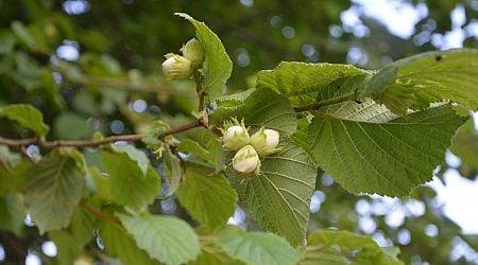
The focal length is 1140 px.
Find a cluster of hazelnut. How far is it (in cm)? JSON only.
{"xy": [249, 145], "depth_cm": 63.8}
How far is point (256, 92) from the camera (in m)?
0.66
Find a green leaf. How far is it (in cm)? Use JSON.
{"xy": [381, 146], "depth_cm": 65.5}
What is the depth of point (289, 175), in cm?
66.2
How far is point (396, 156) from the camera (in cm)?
65.5
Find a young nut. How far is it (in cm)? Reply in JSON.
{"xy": [266, 141], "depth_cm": 64.2}
